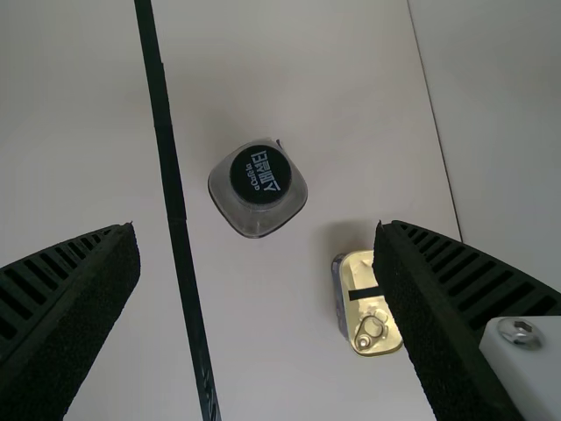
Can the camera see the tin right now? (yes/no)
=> Yes
